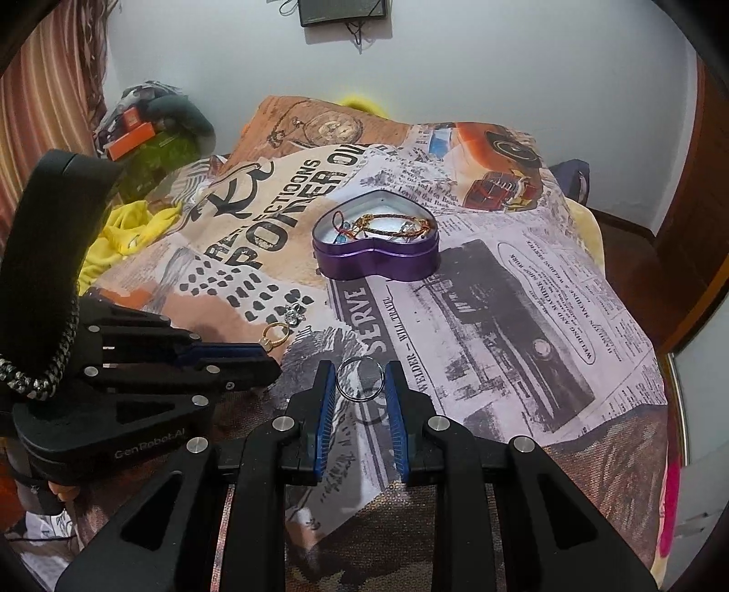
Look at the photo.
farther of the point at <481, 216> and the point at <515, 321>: point at <481, 216>
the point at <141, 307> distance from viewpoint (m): 0.171
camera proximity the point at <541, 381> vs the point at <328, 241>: point at <541, 381>
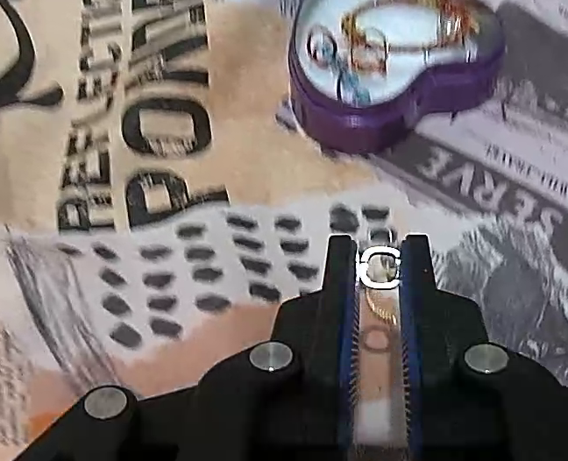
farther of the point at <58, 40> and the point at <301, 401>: point at <58, 40>
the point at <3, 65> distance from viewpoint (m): 0.234
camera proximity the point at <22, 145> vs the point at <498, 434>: point at <498, 434>
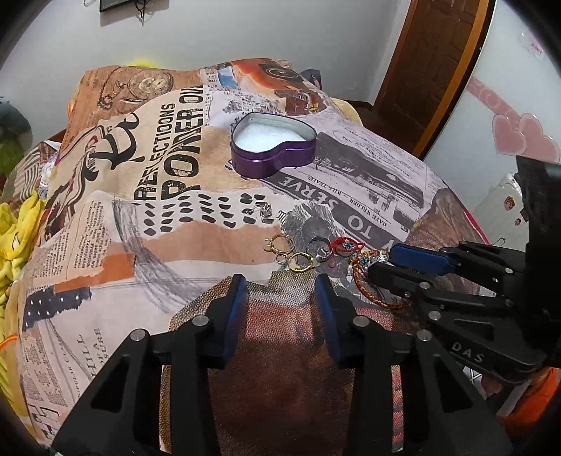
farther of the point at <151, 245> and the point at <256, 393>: point at <151, 245>
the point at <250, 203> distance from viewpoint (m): 0.203
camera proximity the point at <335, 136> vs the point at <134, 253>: point at <134, 253>
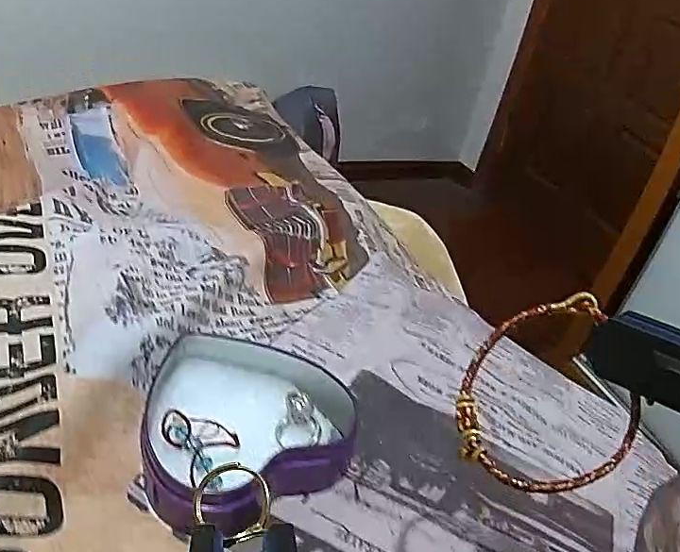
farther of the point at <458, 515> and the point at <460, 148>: point at <460, 148>
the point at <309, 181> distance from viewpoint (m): 0.656
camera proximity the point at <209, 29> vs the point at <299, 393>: point at <299, 393>
